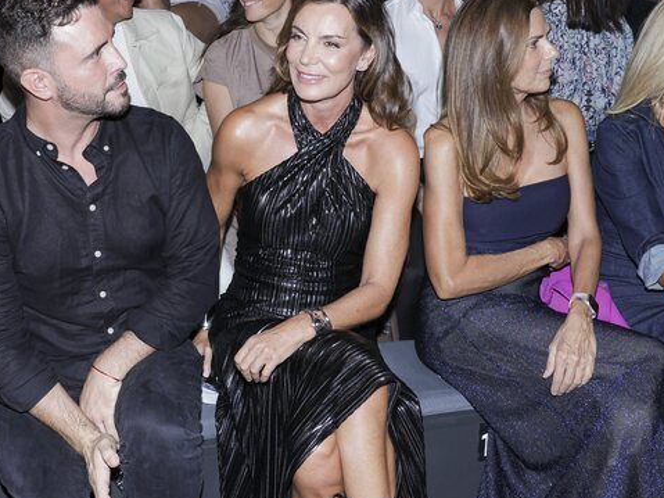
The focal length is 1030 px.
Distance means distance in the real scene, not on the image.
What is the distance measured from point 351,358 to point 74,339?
69 centimetres

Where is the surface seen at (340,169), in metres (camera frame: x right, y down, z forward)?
(0.02, -0.21, 2.71)

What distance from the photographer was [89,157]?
96.4 inches

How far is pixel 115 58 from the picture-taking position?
2380mm

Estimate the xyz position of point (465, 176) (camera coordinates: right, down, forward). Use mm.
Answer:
(358, -197, 2815)

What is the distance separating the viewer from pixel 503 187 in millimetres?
2823

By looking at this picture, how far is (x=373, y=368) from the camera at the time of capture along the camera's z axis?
7.90 ft

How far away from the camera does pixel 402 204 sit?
2.72 m

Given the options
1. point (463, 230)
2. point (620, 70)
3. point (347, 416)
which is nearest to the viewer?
point (347, 416)

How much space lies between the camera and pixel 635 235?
9.79 feet

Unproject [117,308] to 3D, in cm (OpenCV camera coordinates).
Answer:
(-53, 15, 251)

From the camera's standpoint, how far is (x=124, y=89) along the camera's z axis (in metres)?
2.42

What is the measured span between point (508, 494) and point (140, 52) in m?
1.93

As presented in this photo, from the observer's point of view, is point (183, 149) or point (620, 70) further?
point (620, 70)

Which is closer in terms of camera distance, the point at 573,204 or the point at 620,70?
the point at 573,204

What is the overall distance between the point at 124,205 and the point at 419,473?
3.20 ft

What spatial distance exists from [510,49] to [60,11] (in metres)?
1.19

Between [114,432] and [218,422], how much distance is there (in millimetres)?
300

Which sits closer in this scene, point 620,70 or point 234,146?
point 234,146

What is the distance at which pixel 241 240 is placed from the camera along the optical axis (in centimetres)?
280

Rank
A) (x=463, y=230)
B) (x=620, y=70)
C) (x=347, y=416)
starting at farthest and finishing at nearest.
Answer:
(x=620, y=70) > (x=463, y=230) > (x=347, y=416)

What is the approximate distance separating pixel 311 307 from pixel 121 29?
4.69ft

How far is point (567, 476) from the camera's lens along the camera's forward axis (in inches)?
104
